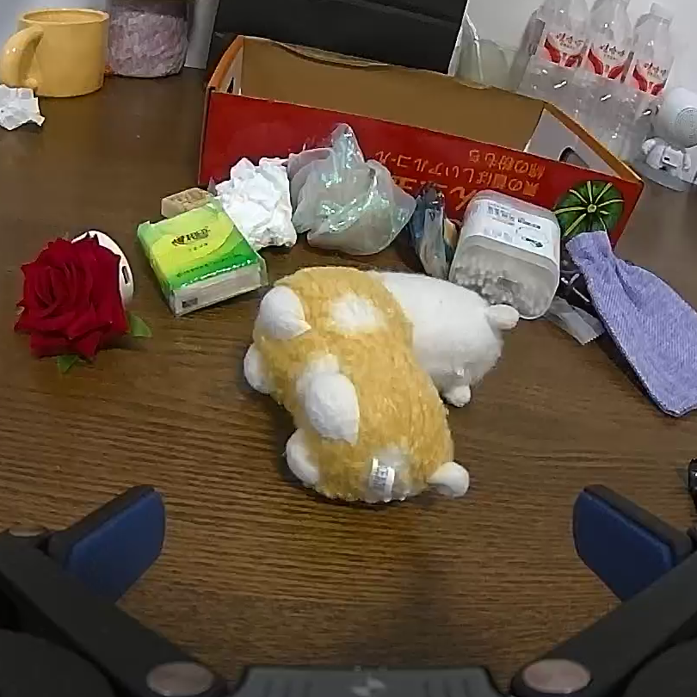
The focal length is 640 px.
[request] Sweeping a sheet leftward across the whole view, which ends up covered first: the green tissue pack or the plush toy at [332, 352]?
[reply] the plush toy
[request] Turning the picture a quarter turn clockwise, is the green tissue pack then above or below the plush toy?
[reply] above
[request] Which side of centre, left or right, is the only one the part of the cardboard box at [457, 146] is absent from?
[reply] left
